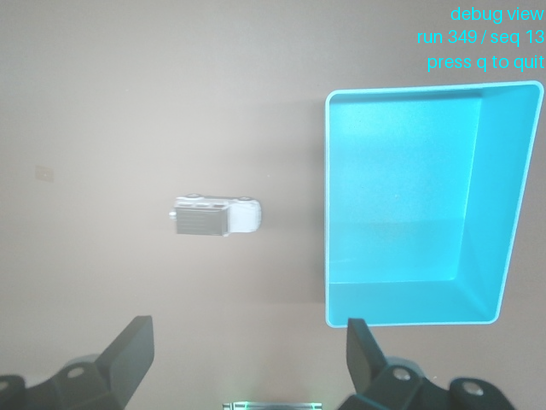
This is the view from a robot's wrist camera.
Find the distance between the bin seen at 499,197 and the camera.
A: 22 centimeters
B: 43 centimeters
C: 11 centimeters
B: 43 centimeters
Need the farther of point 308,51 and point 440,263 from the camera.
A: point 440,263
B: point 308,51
A: point 440,263
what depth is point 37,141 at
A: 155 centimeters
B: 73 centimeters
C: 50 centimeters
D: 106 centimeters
C: 50 centimeters
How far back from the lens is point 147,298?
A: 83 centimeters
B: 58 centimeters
B: 58 centimeters
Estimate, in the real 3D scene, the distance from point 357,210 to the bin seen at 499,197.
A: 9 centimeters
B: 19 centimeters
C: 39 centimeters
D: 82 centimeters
B: 19 centimeters
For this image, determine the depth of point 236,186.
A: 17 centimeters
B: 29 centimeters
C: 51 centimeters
C: 51 centimeters
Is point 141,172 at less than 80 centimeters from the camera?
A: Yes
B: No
A: Yes
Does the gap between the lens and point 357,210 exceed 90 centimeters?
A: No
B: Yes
A: No
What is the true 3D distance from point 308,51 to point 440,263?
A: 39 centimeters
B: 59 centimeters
A: 39 centimeters
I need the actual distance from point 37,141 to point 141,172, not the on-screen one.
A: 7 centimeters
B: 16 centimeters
B: 16 centimeters
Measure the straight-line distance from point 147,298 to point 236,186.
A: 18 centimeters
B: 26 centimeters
B: 26 centimeters
